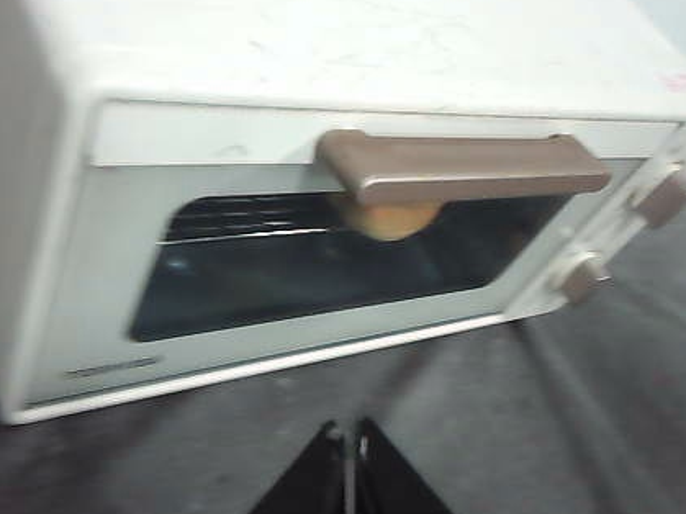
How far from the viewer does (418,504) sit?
3.50 inches

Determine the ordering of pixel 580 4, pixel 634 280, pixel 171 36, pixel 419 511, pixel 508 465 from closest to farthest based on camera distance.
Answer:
1. pixel 419 511
2. pixel 171 36
3. pixel 580 4
4. pixel 508 465
5. pixel 634 280

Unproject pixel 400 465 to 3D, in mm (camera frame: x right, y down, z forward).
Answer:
(8, 28, 98)

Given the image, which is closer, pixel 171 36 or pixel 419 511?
pixel 419 511

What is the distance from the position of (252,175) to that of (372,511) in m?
0.176

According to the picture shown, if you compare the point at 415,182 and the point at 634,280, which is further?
the point at 634,280

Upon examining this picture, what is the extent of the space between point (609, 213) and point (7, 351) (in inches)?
12.32

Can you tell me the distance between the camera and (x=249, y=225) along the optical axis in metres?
0.419

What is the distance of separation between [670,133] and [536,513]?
221 mm

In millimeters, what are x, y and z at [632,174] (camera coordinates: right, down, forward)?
(150, -43, 385)

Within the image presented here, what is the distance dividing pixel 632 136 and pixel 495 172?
4.62 inches

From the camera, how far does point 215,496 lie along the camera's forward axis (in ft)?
1.142

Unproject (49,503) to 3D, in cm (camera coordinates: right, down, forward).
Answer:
(-12.4, 10.4, 31.6)

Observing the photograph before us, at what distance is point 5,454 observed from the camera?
321 millimetres

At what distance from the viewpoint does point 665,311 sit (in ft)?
2.078

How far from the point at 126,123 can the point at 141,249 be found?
0.061 metres

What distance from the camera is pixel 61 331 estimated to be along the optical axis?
0.909 feet

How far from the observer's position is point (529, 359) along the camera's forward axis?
1.682 feet

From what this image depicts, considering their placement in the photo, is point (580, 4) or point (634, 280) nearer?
point (580, 4)

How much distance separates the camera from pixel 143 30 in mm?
216

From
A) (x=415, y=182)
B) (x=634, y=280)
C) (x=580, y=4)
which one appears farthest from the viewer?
(x=634, y=280)

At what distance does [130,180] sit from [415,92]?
101mm

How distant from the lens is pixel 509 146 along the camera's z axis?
0.288 metres
